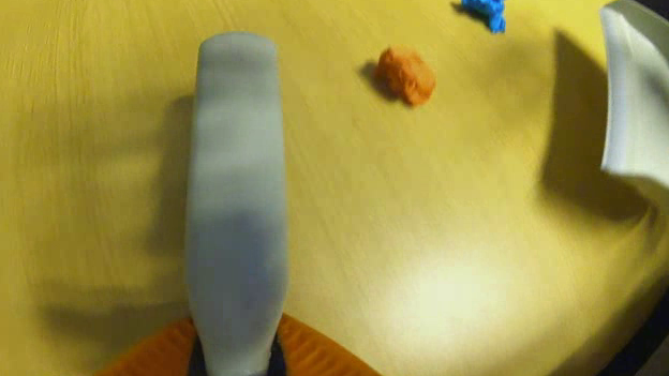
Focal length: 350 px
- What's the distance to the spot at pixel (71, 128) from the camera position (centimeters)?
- 17.4 centimeters
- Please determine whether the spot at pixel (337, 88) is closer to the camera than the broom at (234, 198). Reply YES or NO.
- NO
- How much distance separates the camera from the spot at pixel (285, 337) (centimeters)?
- 12.0 centimeters
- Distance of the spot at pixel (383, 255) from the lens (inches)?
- 7.3 inches
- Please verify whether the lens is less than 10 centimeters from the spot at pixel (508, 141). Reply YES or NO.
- NO
